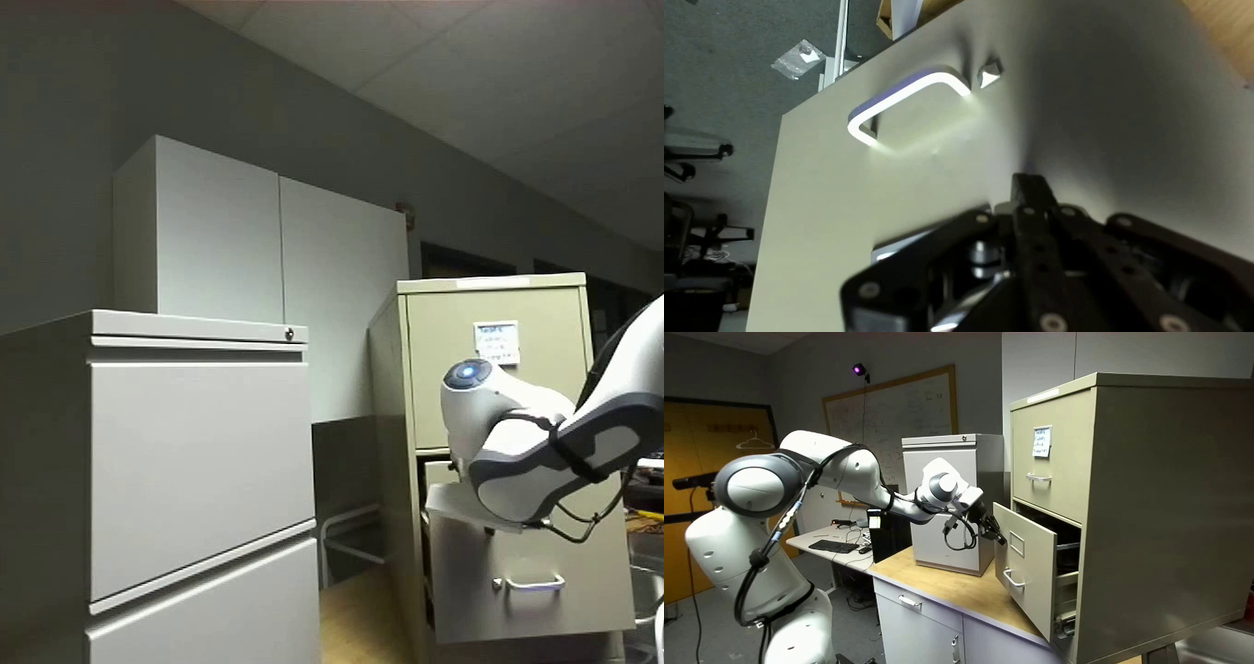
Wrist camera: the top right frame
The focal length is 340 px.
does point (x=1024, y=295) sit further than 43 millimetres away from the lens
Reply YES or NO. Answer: YES.
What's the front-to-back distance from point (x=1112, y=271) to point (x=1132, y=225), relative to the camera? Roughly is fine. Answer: Approximately 30 millimetres.
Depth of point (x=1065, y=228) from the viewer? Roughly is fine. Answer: Close to 116 millimetres.
